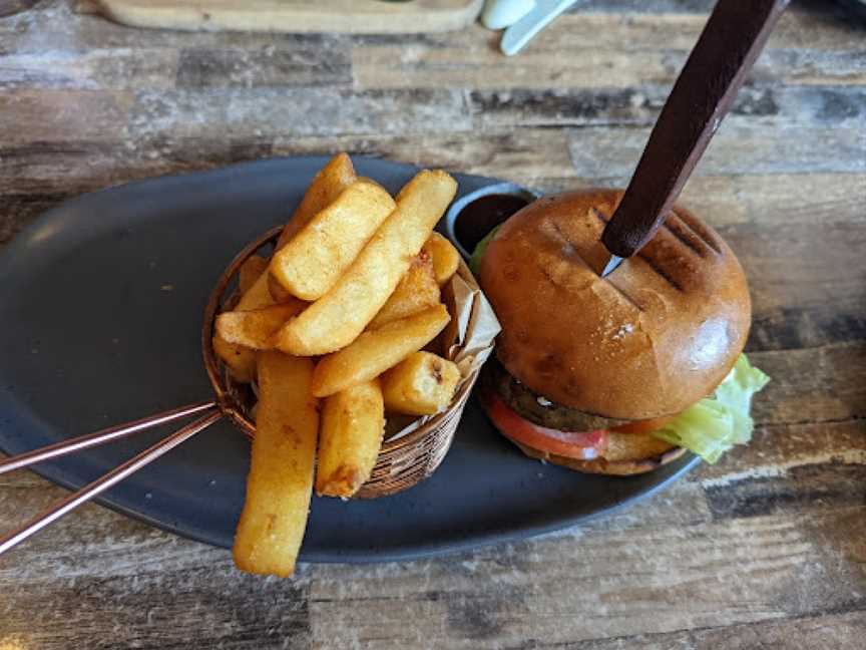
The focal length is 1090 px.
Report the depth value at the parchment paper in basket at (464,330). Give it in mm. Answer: Estimated at 426mm.
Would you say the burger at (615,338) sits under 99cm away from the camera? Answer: Yes.
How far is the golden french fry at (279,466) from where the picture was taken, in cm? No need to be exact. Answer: 38cm or so.
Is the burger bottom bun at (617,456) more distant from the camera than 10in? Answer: Yes.
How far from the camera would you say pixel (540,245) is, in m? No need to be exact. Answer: Approximately 0.47m.
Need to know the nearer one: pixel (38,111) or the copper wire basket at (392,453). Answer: Looks like the copper wire basket at (392,453).
